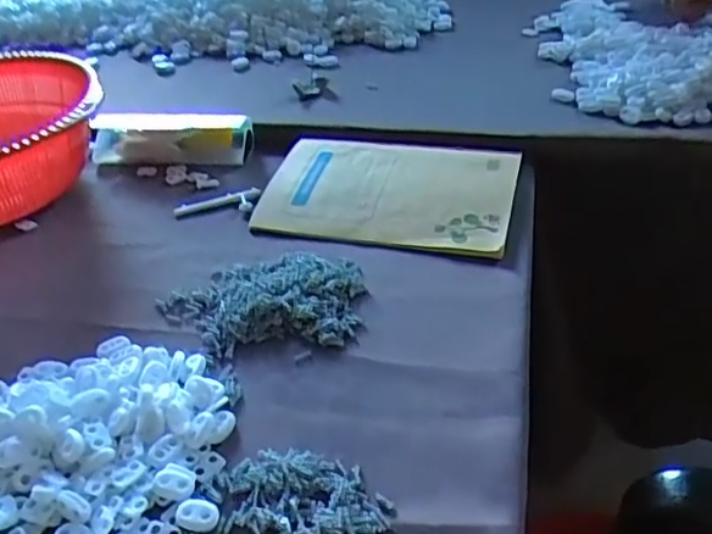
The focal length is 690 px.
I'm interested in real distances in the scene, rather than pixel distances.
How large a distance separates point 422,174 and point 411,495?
0.31 m

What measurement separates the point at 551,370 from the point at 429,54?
1.297ft

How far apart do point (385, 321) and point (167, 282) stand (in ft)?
0.57

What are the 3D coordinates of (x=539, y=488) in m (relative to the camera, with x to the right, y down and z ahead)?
(0.243, 0.293, 0.920)

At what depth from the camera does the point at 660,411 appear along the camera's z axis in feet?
2.63

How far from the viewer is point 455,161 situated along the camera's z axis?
0.62m

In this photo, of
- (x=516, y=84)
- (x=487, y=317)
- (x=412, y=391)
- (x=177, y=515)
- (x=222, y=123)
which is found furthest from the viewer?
(x=516, y=84)

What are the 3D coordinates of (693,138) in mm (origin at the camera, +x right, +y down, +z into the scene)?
(297, -113, 612)

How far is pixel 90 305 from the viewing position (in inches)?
20.27

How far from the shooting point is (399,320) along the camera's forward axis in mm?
481

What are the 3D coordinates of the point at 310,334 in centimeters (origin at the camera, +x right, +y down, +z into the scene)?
(-3.1, 4.6, 46.9)

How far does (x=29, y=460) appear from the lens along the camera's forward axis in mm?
391

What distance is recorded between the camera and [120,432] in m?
0.40

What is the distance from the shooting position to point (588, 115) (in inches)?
26.21

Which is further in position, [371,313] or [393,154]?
[393,154]

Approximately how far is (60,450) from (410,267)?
0.872 feet

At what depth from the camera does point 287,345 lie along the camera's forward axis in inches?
18.35

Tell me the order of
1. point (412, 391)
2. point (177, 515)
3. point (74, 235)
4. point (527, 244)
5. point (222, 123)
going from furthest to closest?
point (222, 123)
point (74, 235)
point (527, 244)
point (412, 391)
point (177, 515)

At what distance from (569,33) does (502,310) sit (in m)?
0.47

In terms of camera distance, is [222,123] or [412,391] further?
[222,123]

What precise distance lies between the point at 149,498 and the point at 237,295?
16.3 cm

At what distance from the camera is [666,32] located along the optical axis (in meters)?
0.79

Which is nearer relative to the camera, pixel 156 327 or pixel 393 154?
pixel 156 327
